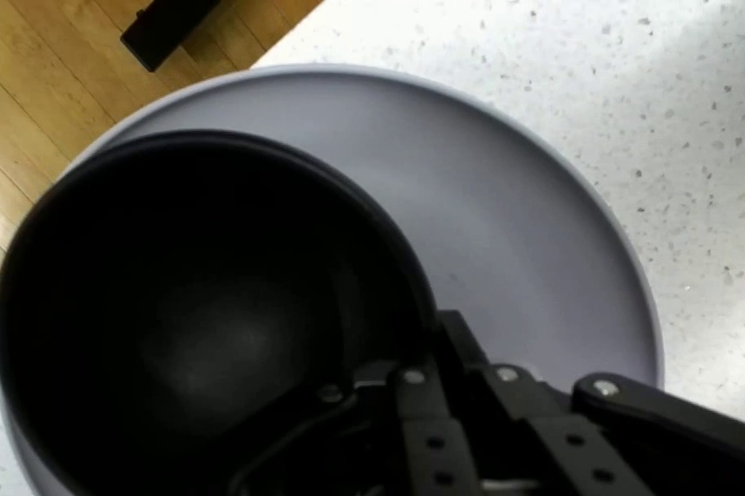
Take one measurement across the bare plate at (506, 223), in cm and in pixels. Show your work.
Physical size ~ 18.7 cm
Edges: (184, 90), (654, 310)
Size in the image = sqrt((654 - 184)**2 + (310 - 90)**2) = 519 px
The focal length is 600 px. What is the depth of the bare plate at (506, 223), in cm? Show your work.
Depth = focal length * physical size / size in the image = 600 * 18.7 / 519 = 21.6 cm
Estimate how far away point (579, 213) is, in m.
0.217
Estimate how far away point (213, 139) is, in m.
0.152
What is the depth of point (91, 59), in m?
1.067
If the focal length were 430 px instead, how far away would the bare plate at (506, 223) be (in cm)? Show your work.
Depth = focal length * physical size / size in the image = 430 * 18.7 / 519 = 15.5 cm
